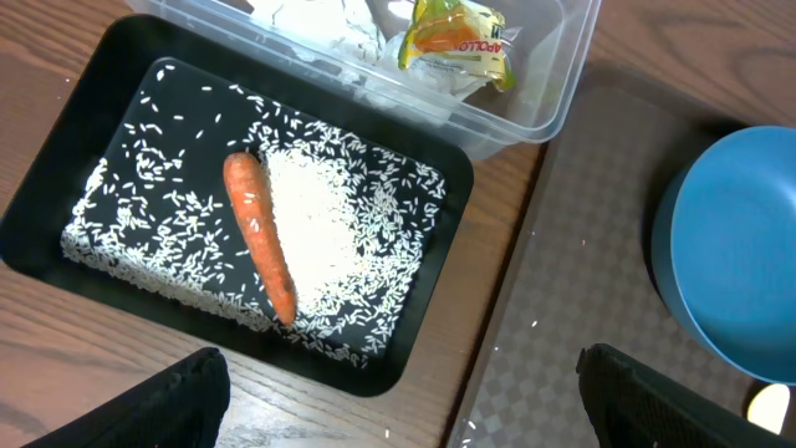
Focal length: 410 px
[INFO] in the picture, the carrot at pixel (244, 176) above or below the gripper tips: Above
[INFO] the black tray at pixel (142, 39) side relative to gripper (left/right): Left
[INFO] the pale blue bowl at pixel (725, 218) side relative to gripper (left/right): Right
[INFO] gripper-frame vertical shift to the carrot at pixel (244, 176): Down: 2.2 cm
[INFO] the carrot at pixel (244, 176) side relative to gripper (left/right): Left
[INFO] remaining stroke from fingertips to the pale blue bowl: 25.6 cm
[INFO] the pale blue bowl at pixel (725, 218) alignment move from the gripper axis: Right: 29.3 cm, then down: 8.2 cm
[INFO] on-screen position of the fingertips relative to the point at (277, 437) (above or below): Above
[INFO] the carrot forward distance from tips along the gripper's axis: 19.8 cm
